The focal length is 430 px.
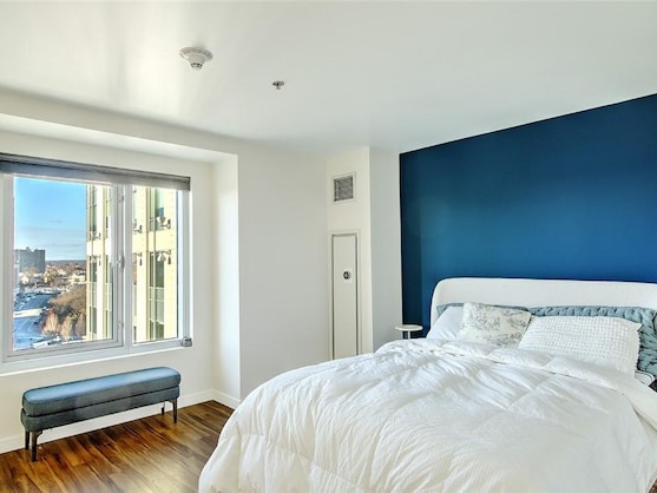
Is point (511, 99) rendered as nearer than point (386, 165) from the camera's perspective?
Yes

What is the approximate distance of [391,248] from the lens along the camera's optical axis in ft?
14.5

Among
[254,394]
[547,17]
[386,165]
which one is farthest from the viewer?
[386,165]

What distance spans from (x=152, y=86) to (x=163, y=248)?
71.4 inches

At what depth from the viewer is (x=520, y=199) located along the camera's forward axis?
369 centimetres

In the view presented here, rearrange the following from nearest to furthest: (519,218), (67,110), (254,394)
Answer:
(254,394) → (67,110) → (519,218)

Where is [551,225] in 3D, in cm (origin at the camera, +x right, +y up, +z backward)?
(180, 17, -351)

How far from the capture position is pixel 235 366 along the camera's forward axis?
3.99 meters

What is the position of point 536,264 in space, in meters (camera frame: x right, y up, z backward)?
(1.71, -0.15, -3.58)

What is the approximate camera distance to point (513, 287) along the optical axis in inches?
141

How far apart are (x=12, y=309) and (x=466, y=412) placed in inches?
129

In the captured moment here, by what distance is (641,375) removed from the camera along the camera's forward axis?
2641 millimetres

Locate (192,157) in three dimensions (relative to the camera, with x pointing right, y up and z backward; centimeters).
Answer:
(-128, 84, -406)

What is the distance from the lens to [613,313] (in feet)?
9.64

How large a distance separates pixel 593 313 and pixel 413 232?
6.02 feet

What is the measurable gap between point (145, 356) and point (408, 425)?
9.28 feet

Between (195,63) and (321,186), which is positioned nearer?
(195,63)

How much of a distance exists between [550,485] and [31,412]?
3.11 m

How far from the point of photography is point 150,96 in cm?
284

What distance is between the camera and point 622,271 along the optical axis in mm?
3156

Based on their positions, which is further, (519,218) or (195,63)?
(519,218)

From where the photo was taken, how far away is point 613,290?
3074 millimetres

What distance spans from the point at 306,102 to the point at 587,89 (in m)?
1.89
